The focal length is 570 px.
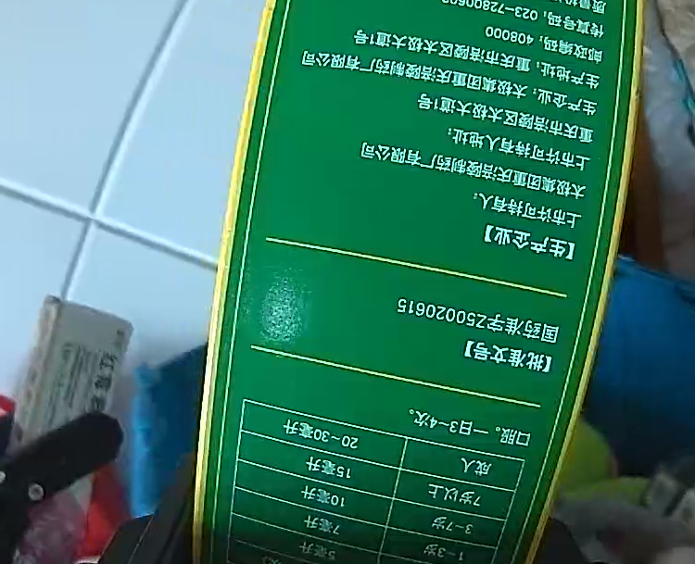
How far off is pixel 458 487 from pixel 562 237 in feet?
0.130

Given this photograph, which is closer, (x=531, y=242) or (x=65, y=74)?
(x=531, y=242)

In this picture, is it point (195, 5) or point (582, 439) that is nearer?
point (582, 439)

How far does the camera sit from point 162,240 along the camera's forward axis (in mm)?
822

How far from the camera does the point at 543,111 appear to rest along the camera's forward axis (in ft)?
0.240

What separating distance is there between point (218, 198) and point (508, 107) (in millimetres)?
800

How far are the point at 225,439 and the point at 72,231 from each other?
2.586ft

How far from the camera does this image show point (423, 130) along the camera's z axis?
7.7 centimetres

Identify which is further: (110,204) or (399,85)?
(110,204)

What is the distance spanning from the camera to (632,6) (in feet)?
0.225

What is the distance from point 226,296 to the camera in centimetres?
8.6

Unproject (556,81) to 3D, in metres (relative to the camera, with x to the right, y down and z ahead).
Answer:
(0.029, -0.028, 0.072)

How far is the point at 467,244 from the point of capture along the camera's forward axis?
7.8cm

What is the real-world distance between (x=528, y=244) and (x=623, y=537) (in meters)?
0.272

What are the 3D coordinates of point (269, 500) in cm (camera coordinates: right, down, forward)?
(-1.3, 3.5, 8.7)

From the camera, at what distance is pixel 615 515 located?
0.275 meters

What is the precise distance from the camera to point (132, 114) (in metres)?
0.765
